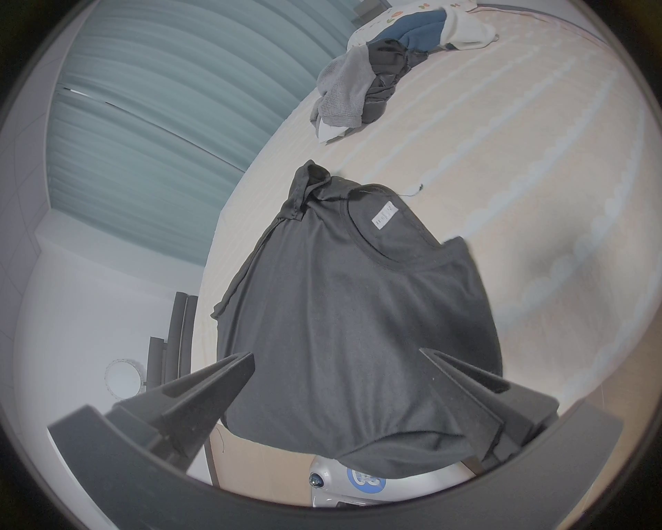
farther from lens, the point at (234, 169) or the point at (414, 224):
the point at (234, 169)
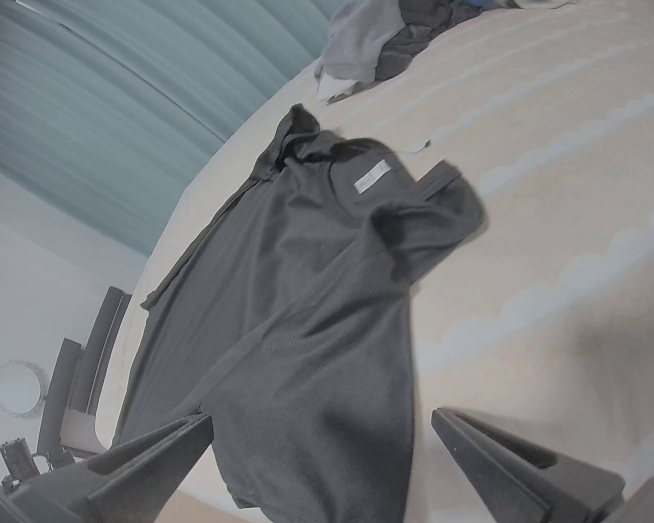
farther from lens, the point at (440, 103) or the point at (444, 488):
the point at (440, 103)
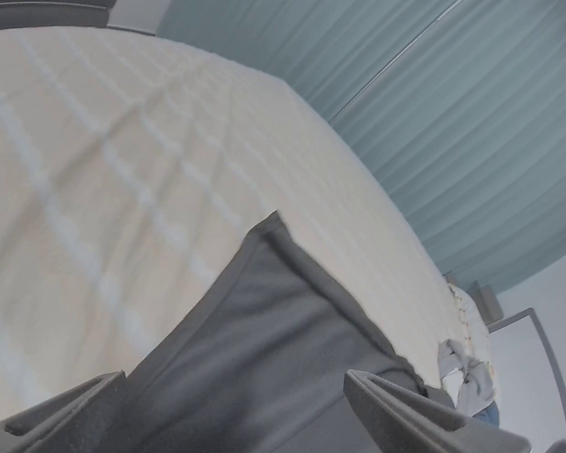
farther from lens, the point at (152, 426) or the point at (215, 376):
the point at (215, 376)
